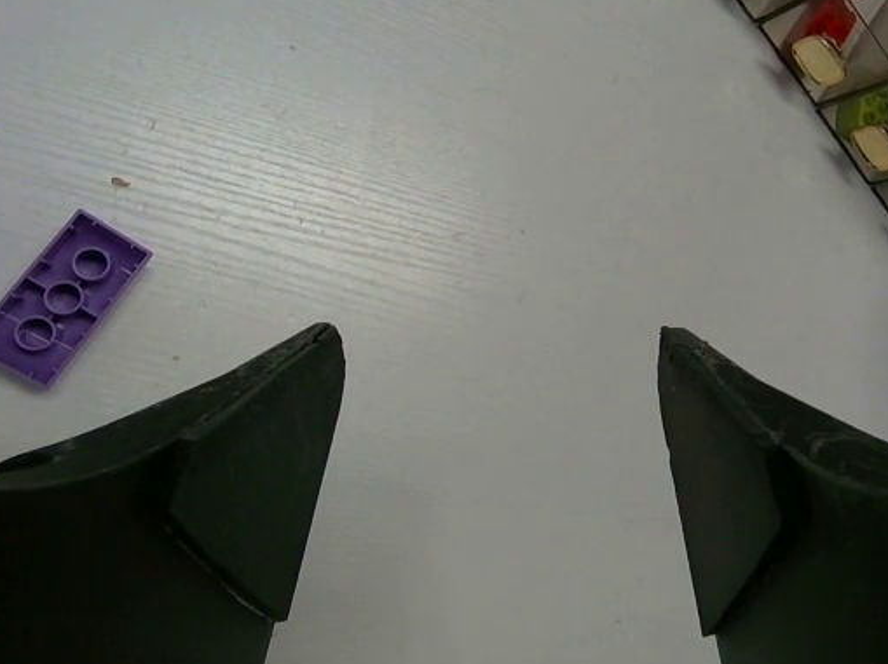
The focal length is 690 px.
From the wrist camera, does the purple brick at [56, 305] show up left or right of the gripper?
left
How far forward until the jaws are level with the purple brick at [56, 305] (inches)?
2.8 in
